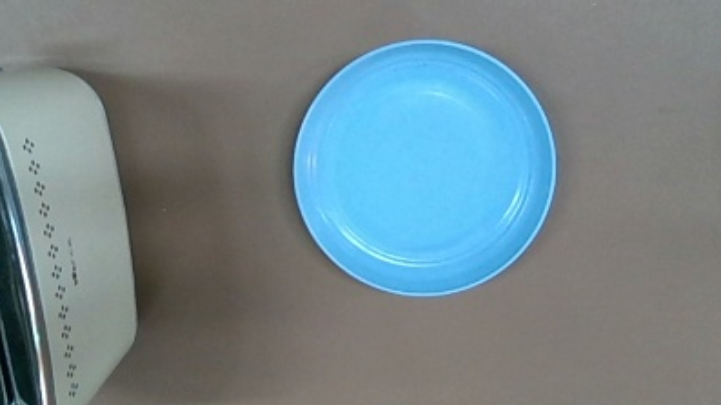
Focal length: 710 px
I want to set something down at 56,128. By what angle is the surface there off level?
roughly 90°
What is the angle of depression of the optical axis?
roughly 77°
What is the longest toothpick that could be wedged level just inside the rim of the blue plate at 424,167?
roughly 18.4cm
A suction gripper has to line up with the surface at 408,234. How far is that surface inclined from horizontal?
roughly 1°
